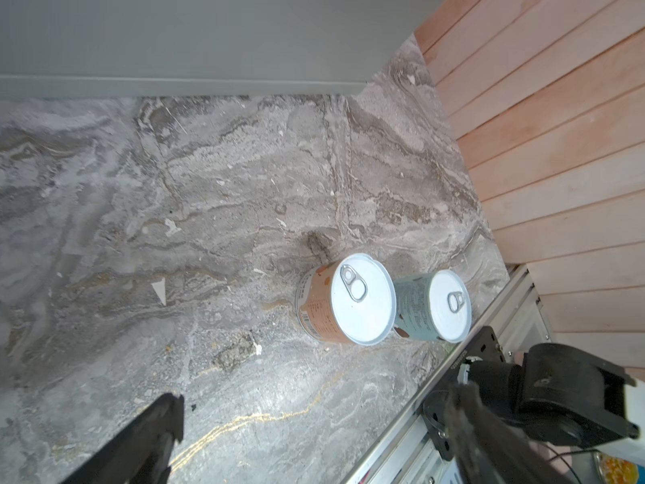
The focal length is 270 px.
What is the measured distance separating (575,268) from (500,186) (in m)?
0.19

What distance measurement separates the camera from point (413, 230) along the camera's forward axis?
39.9 centimetres

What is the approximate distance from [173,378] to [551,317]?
692 mm

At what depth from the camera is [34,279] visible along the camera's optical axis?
168 millimetres

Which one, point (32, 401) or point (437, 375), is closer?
point (32, 401)

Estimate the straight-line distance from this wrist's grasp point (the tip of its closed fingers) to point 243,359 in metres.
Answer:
0.16

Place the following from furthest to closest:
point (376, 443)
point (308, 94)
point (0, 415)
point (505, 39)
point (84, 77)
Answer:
point (505, 39)
point (308, 94)
point (376, 443)
point (84, 77)
point (0, 415)

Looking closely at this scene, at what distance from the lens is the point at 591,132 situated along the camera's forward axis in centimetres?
46.2

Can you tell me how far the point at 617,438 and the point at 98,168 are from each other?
484mm

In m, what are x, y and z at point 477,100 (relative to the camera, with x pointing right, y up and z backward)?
(0.306, 0.262, -0.560)

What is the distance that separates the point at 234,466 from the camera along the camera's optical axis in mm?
208

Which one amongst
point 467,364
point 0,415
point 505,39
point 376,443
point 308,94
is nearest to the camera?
point 0,415

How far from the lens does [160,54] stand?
0.669 ft

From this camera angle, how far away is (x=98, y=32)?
170 mm

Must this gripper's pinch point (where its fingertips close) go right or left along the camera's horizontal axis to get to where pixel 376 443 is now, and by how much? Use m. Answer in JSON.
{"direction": "right", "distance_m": 0.062}

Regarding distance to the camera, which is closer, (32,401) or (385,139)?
(32,401)

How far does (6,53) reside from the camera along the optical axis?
158 mm

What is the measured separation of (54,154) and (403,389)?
38.7 centimetres

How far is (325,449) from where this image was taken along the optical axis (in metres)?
0.25

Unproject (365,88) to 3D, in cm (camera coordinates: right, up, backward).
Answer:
(6.2, 21.1, -41.0)

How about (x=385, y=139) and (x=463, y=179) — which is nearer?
(x=385, y=139)

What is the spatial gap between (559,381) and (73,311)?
42.3 cm

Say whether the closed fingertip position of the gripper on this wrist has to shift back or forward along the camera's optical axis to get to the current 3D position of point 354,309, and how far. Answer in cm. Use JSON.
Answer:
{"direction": "forward", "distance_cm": 13.9}

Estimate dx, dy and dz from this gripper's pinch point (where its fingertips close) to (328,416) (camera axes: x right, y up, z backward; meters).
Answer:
(0.011, -0.106, -0.169)

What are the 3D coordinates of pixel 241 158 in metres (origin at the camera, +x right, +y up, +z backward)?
(-0.082, 0.077, -0.271)

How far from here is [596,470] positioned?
52.9 centimetres

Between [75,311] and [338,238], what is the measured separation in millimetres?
238
